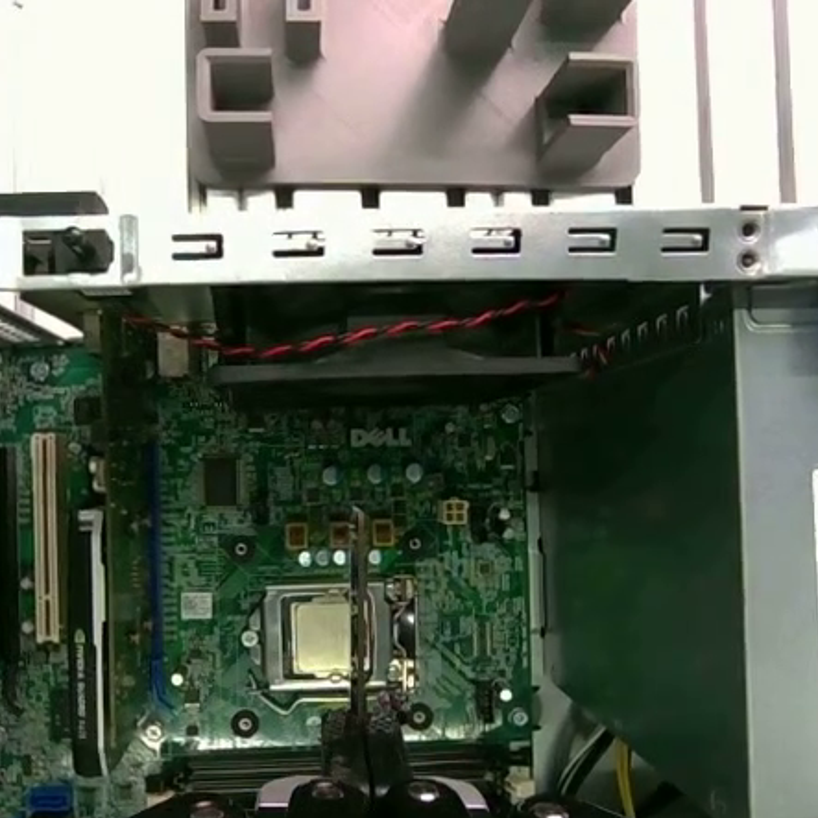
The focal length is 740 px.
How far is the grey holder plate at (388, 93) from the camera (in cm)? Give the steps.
Physical size ≈ 18.0 cm
Opposite edges: (191, 95), (636, 95)
Size in pixels = 636 − 191 = 445 px
Depth = focal length × physical size / size in pixels = 740 × 18.0 / 445 = 29.9 cm
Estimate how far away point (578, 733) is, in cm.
32.7
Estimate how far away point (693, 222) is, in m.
0.16
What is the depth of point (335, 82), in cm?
32.9
